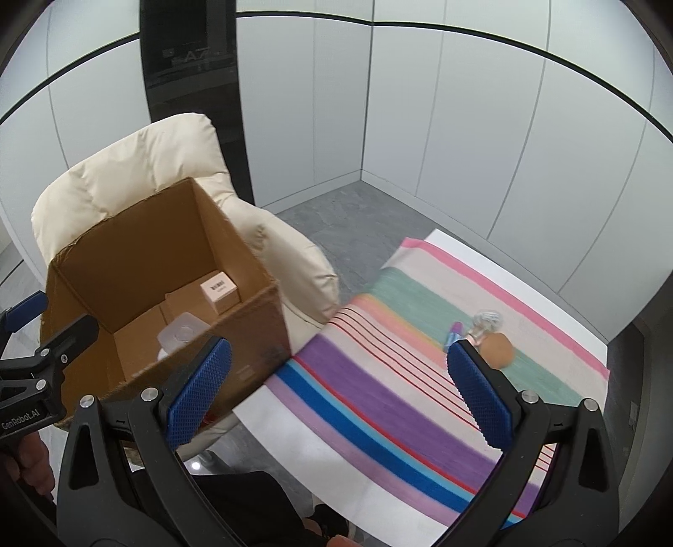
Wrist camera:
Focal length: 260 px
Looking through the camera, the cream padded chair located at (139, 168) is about 42 cm away.
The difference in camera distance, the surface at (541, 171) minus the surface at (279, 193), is -53 cm.
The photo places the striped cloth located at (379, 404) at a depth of 30 cm.
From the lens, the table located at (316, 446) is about 26 cm away.
